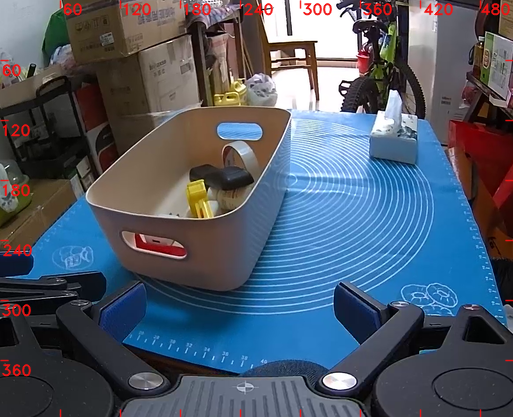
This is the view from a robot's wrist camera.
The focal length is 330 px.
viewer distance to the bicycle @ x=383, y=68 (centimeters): 112.3
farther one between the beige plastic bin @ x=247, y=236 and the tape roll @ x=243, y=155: tape roll
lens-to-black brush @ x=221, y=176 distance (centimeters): 45.4
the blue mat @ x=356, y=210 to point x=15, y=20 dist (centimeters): 165.3
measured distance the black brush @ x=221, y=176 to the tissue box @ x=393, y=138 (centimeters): 32.4
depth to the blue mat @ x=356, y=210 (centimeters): 47.1
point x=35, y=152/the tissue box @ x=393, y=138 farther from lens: point x=35, y=152
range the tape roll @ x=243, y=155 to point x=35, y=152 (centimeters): 115.7
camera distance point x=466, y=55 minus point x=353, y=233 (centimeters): 79.7
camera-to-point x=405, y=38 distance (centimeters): 179.6
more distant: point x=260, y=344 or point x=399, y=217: point x=399, y=217
